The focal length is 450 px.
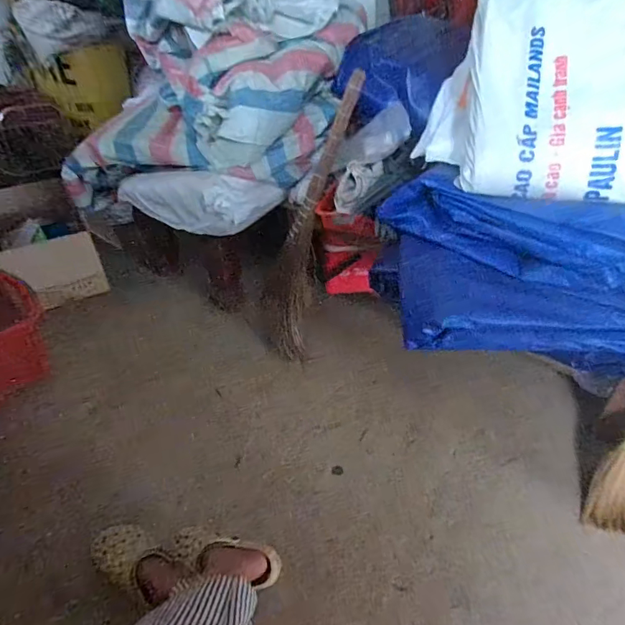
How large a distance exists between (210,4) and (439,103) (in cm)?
63.4

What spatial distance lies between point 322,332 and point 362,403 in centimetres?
29.3

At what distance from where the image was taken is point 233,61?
1.206 meters

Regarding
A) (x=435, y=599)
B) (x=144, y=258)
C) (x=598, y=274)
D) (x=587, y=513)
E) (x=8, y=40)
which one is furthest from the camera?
(x=8, y=40)

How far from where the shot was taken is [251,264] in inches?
61.48

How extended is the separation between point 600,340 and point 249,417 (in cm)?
94.7

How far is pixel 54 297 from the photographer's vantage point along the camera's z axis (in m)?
1.708

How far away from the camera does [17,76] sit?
2186 mm

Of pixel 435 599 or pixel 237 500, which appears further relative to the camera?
pixel 237 500

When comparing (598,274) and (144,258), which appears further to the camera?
(144,258)

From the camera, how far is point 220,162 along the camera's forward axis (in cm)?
126.5

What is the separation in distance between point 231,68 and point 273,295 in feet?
2.288

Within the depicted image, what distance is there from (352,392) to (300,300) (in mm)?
362

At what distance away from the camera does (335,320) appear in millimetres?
1528

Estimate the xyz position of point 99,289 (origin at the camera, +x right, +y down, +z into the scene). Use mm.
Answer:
(-815, -90, 1792)

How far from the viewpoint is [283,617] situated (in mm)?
942

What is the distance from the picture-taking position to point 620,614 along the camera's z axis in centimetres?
93.0

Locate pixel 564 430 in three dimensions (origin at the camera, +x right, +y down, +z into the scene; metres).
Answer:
(0.745, 0.347, 1.267)

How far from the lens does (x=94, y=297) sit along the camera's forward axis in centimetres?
178.9

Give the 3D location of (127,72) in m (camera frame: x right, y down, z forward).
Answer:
(-0.854, -1.119, 2.127)

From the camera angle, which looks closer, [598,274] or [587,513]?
[598,274]

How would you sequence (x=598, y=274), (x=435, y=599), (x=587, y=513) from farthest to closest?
(x=587, y=513) > (x=435, y=599) > (x=598, y=274)

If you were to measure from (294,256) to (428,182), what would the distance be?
0.596 meters
